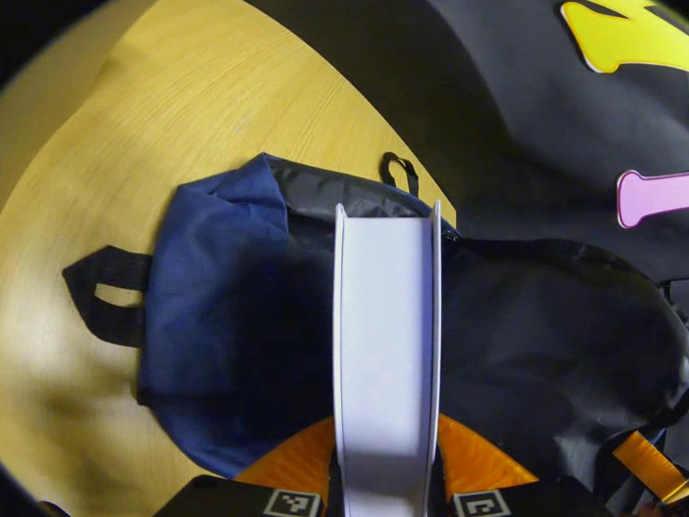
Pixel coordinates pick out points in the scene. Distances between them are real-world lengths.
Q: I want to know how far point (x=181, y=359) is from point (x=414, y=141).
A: 18.8 inches.
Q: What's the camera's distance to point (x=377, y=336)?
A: 4.3 inches.
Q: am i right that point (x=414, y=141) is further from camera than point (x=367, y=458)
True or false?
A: True.
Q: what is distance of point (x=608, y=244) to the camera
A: 17.3 inches.
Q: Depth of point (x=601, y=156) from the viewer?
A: 12.8 inches.
